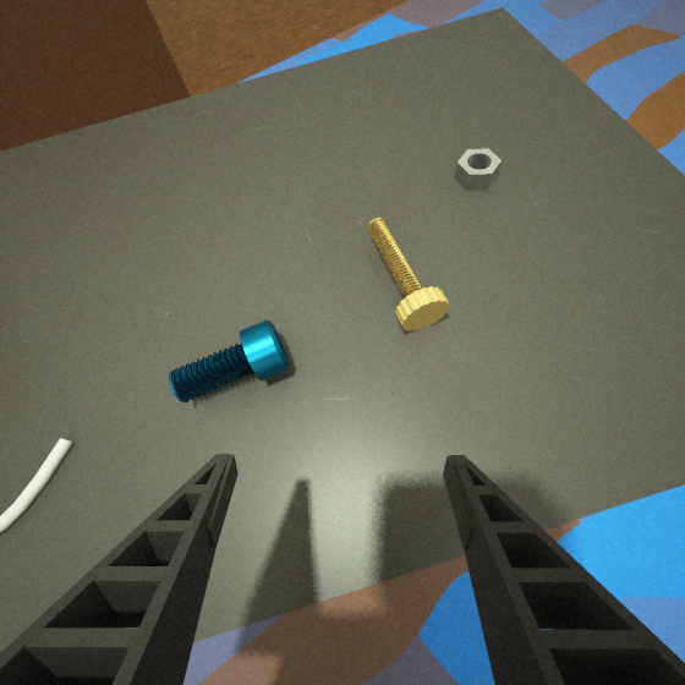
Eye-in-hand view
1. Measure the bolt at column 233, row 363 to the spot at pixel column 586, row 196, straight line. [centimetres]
about 25.6 centimetres
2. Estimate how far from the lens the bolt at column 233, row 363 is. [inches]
about 7.8 inches
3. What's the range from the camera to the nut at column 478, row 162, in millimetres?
about 264 millimetres
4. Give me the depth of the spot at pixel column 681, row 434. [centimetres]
about 17.7 centimetres
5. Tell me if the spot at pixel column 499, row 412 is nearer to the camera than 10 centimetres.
no
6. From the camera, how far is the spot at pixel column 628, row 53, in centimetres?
about 31.0 centimetres
